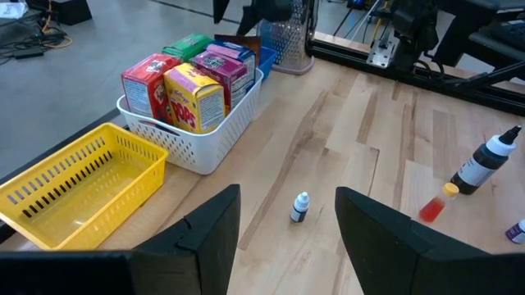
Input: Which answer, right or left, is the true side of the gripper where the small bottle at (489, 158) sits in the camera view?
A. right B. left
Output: A.
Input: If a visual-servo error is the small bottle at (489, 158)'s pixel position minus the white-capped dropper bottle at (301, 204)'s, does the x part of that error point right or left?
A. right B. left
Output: A.
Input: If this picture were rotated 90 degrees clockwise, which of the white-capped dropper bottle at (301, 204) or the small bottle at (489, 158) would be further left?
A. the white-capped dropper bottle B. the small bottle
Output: A.
